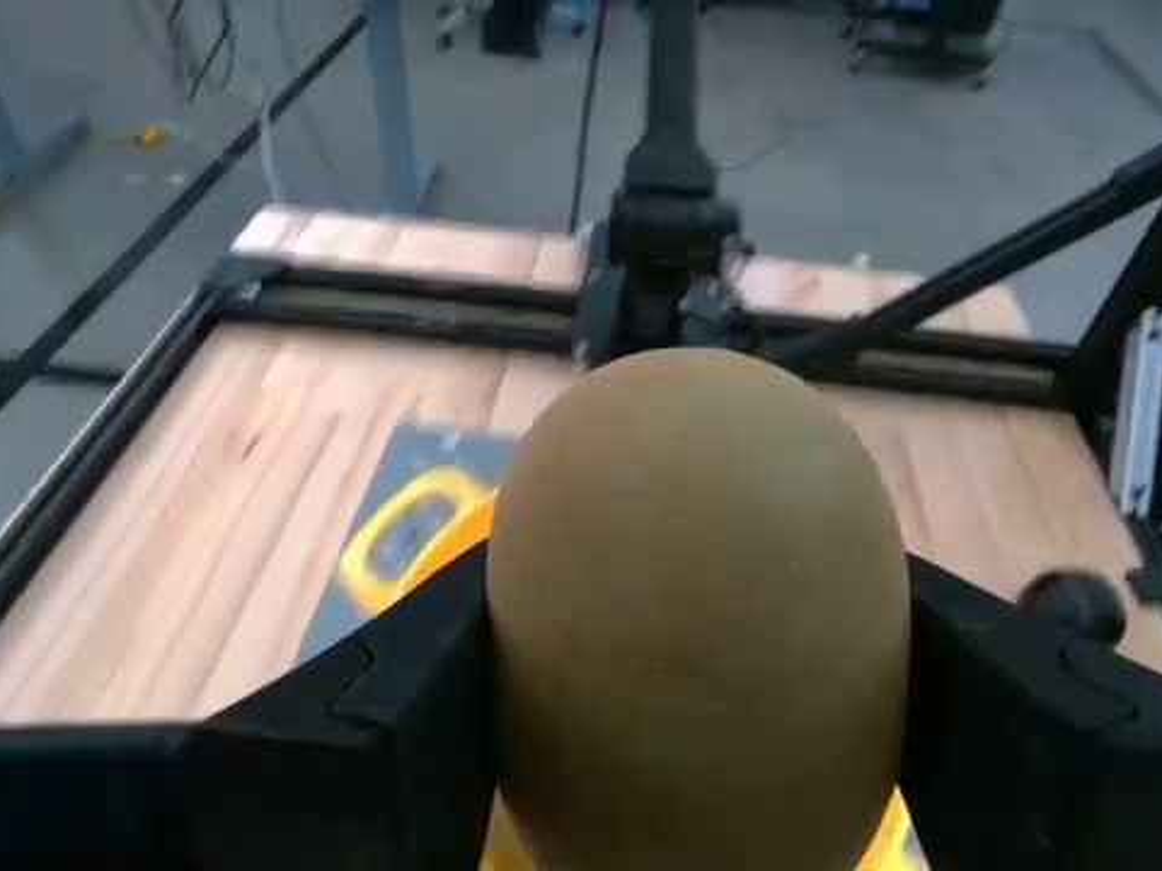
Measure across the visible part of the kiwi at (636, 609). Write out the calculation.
Real span ≈ 4.1 cm
Edge pixels: (490, 609), (909, 609)
Span in pixels = 909 - 490 = 419 px
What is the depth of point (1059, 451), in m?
0.619
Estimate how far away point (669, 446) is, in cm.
7.4
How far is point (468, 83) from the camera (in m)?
3.096
